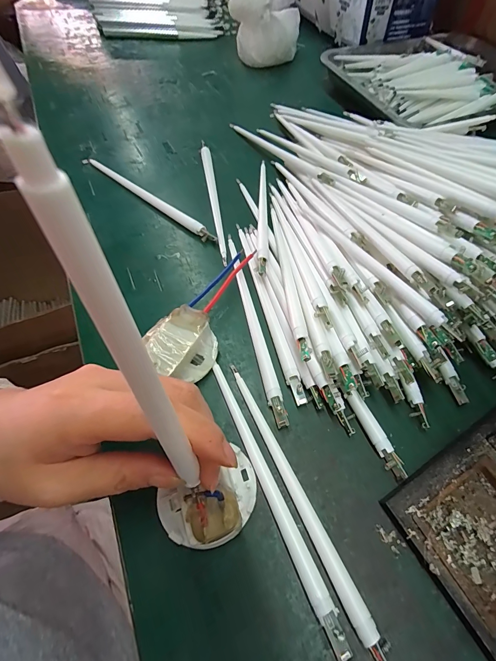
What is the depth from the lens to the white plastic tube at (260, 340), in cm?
28.2
